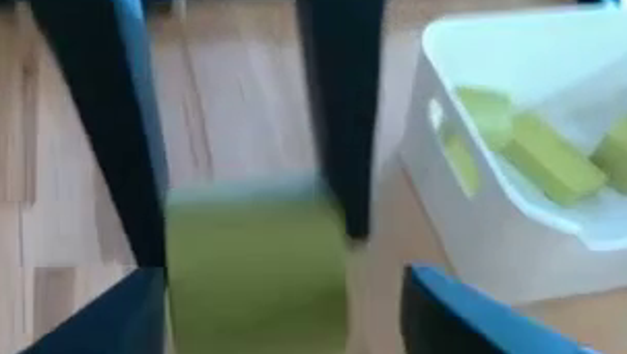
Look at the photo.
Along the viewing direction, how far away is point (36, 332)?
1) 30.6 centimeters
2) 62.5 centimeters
1)
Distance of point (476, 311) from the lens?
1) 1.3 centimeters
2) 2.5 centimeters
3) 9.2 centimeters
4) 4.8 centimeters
3)
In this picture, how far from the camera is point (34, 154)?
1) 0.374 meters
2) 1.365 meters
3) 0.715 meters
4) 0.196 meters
1)
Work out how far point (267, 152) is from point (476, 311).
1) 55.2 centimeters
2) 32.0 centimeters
2)
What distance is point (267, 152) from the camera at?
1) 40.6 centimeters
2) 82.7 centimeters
1)
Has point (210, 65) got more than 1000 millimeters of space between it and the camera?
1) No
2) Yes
1)
